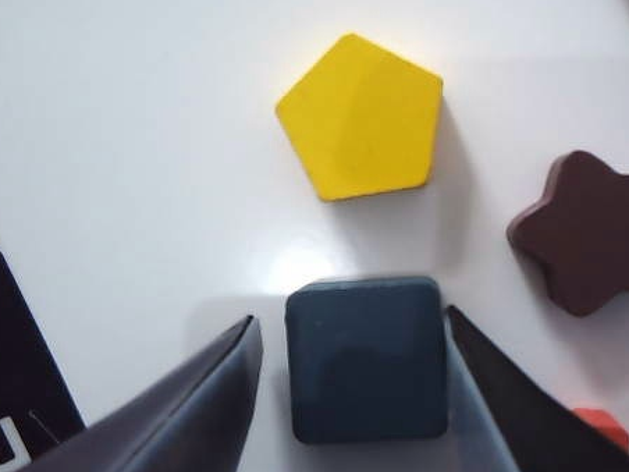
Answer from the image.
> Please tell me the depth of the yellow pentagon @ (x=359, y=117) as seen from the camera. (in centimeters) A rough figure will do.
13
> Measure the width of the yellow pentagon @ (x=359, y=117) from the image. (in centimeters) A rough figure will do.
3
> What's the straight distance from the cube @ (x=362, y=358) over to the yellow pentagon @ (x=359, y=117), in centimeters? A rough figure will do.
5
